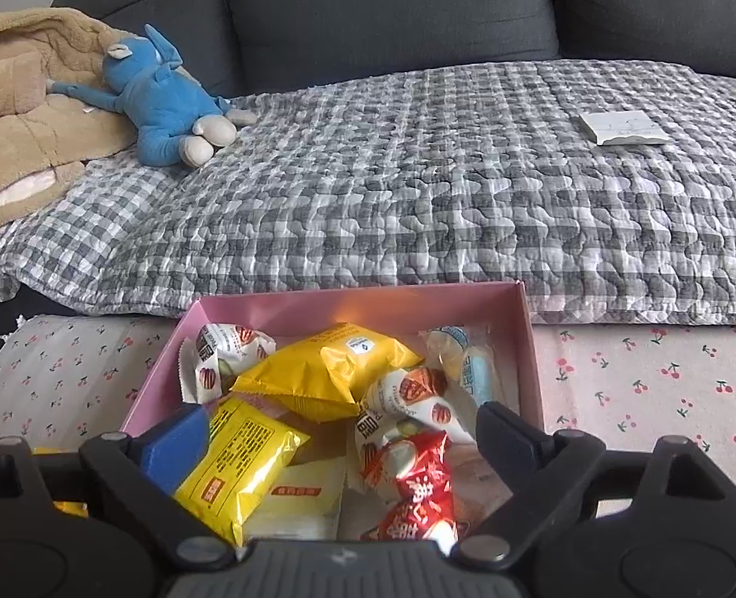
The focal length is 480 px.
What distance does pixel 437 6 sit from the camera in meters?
0.67

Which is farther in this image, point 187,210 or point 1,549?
point 187,210

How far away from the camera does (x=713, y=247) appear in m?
0.30

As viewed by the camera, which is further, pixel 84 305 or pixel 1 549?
pixel 84 305

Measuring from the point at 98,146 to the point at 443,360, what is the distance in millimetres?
702

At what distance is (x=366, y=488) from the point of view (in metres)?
0.23

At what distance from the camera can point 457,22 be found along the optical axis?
677 mm

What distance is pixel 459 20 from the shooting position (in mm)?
675

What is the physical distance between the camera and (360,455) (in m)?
0.24

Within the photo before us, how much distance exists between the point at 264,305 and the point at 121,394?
0.15 meters

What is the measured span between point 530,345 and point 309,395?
0.437 ft

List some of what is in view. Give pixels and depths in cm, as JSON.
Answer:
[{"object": "yellow packet", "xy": [243, 466], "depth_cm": 24.5}, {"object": "blue plush toy", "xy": [160, 99], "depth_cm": 64.2}, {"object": "red-and-white packet", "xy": [417, 499], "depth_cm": 20.0}, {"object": "grey checked quilt", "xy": [411, 196], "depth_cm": 39.7}, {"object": "small white booklet", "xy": [624, 128], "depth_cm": 40.3}]

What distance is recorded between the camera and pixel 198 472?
240mm

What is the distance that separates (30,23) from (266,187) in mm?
719

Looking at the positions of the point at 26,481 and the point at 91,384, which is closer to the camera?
the point at 26,481

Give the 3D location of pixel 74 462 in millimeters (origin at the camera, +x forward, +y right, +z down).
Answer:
(78, -58, 33)

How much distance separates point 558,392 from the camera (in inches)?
11.73

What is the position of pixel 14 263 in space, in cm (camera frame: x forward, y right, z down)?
(47.2, -43.3, -4.4)
